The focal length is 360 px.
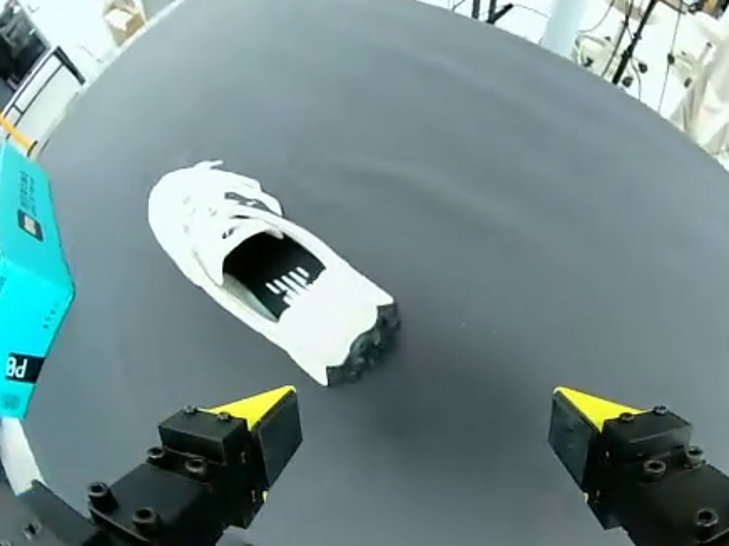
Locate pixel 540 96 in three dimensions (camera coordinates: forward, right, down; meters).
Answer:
(0.341, 0.201, -0.212)

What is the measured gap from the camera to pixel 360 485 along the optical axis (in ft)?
0.82

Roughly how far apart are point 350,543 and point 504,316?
0.24 metres

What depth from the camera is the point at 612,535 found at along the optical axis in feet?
0.61

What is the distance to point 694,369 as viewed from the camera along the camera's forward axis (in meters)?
0.22

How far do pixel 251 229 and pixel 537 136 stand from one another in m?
0.30

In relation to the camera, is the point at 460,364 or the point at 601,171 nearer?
the point at 460,364

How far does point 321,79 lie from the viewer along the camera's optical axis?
1.322 ft

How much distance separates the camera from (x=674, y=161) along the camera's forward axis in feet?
0.94

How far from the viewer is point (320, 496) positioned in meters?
0.25

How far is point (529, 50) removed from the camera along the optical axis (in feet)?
1.21

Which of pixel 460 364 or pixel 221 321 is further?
pixel 221 321

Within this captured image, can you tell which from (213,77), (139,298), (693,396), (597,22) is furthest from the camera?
(597,22)

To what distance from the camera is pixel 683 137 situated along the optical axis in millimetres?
294

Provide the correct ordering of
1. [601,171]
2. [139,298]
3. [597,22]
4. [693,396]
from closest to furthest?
[693,396]
[601,171]
[139,298]
[597,22]

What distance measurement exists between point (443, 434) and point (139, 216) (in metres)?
0.43

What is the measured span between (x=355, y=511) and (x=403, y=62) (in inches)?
19.22

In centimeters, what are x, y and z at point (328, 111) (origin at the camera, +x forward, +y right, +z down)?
(38.0, -4.7, -18.7)

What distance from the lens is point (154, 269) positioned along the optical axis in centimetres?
35.4

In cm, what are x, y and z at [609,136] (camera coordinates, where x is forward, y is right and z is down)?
(31.1, 27.5, -15.9)

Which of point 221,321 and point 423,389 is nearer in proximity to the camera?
point 423,389

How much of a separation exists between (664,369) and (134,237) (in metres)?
0.60

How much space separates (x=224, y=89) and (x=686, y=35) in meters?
2.97
